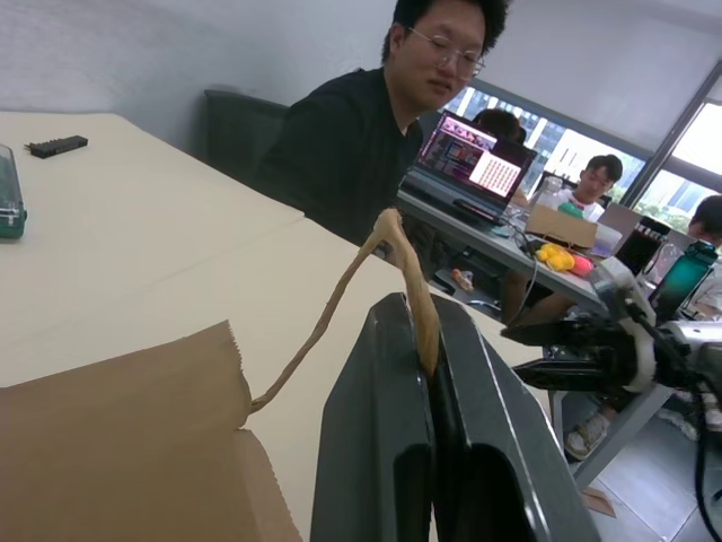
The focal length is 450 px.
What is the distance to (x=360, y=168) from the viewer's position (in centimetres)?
90.3

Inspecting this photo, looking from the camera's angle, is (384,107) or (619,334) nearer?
(619,334)

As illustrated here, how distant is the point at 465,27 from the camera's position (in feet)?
2.547

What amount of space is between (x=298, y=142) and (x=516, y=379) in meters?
0.859

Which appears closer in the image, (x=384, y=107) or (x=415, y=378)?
(x=415, y=378)

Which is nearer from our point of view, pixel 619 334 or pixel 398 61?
pixel 619 334

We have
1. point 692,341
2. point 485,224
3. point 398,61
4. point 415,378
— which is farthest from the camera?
point 485,224

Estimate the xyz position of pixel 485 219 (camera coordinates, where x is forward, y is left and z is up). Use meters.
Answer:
(1.182, -0.335, 0.142)

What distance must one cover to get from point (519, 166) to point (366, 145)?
22.24 inches

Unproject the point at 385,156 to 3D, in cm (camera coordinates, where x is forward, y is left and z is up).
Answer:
(92.2, -5.4, 24.1)

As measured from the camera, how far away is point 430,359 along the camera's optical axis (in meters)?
0.069

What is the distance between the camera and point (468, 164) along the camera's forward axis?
1271mm

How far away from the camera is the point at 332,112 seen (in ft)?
2.815

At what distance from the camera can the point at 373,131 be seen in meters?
0.887

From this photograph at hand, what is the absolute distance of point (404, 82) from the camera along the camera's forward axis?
2.798 feet

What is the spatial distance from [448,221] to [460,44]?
47.4cm

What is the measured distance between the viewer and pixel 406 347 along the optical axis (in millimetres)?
69

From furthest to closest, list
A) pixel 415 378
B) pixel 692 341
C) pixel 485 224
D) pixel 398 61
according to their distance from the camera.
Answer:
pixel 485 224
pixel 398 61
pixel 692 341
pixel 415 378

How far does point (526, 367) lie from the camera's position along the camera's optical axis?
0.378m

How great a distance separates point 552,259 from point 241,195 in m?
0.767

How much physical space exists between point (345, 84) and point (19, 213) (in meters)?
0.631

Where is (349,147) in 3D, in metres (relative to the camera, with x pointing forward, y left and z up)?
(0.876, 0.020, 0.247)
